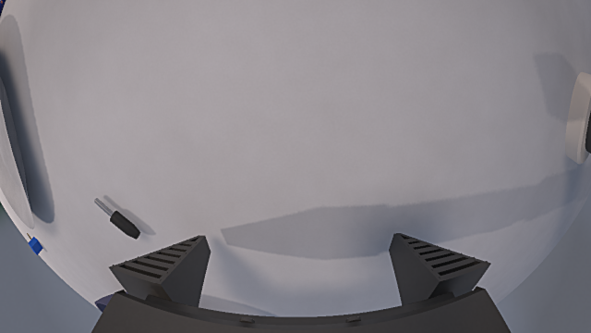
**Of the plug at x=119, y=220 and pixel x=164, y=87, which is a longer way from the camera?
[a] pixel x=164, y=87
[b] the plug at x=119, y=220**
b

**Camera distance of pixel x=117, y=40?
[a] 2.4 inches
[b] 8.8 inches
[c] 3.7 inches
[d] 5.7 inches**
a

**How far is the plug at x=119, y=220 located from pixel x=372, y=26?
[a] 3.3 inches
[b] 6.7 inches**
b

**Tell me how far into the scene pixel x=372, y=26 sits, measured from the camera.
[a] 6.3 inches
[b] 2.5 inches
[c] 3.9 inches**
b

**Which of pixel x=450, y=36 and pixel x=394, y=276 is at the front, depth-wise?
[a] pixel x=394, y=276
[b] pixel x=450, y=36**
b

**How far away from the viewer does pixel x=408, y=83 sit?
[a] 5.5 inches
[b] 2.8 inches
[c] 1.4 inches**
b

